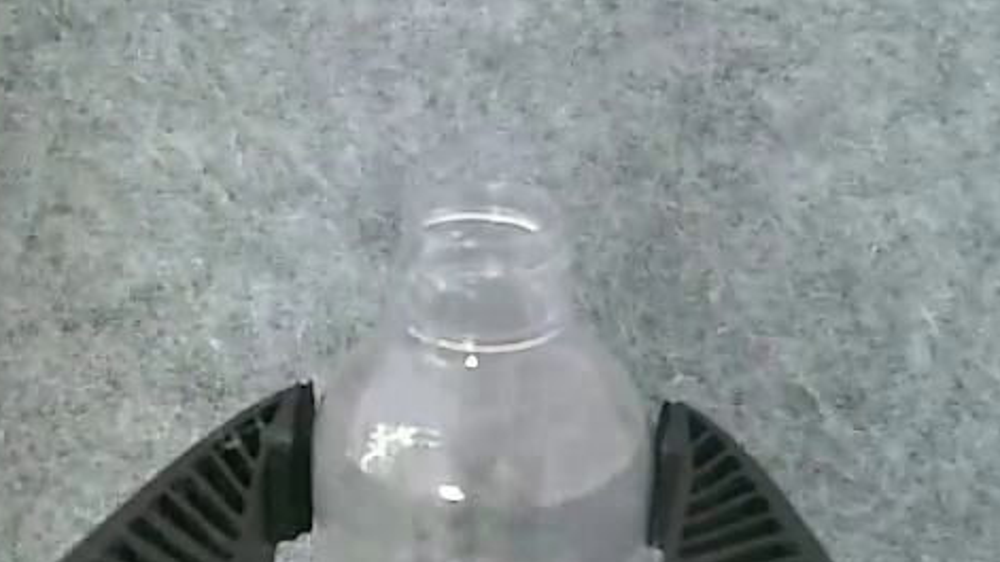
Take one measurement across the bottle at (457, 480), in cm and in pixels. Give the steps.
True size ≈ 4.5 cm
Opposite edges: (315, 480), (650, 480)
Size in pixels = 650 − 315 = 335 px
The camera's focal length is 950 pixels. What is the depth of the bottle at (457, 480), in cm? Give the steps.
Depth = focal length × true size / size in pixels = 950 × 4.5 / 335 = 12.8 cm
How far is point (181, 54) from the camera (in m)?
0.223
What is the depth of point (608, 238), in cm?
21.0
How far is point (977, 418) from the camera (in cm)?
20.0
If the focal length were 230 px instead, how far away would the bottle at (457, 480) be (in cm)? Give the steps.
Depth = focal length × true size / size in pixels = 230 × 4.5 / 335 = 3.1 cm
